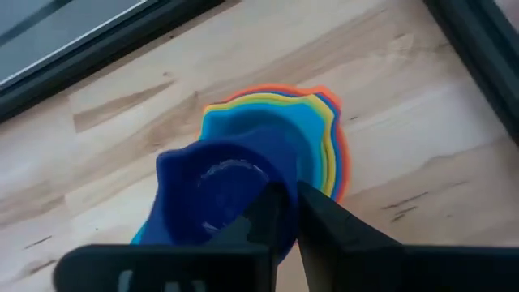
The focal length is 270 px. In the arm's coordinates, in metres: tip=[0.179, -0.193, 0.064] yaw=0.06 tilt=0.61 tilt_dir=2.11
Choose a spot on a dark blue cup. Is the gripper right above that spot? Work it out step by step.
Dark blue cup: at (223, 191)
Where the gripper would land: (312, 194)
Error right in the picture ≈ -0.026 m
Error up in the picture ≈ 0.002 m
Picture right, in the arm's axes = (cos(yaw), sin(yaw)) = (cos(0.06), sin(0.06)) = (0.998, 0.060)
Picture up, in the arm's axes = (-sin(yaw), cos(yaw)) = (-0.060, 0.998)
Move = error right · picture right + error up · picture up = -0.026 · (0.998, 0.060) + 0.002 · (-0.060, 0.998) = (-0.026, 0.000) m
Goal = tip + move = (0.179, -0.193) + (-0.026, 0.000) = (0.153, -0.193) m
Length of the move = √((-0.026)² + 0.000²) = 0.026 m
Lined up (within 0.02 m)? 0.026 ≥ 0.02, so no
